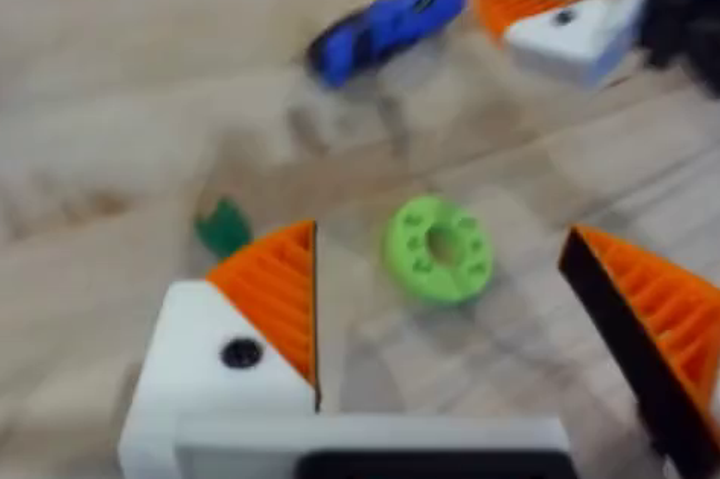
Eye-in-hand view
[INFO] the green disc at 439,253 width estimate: 9.0 cm
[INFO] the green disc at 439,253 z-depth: 45.5 cm
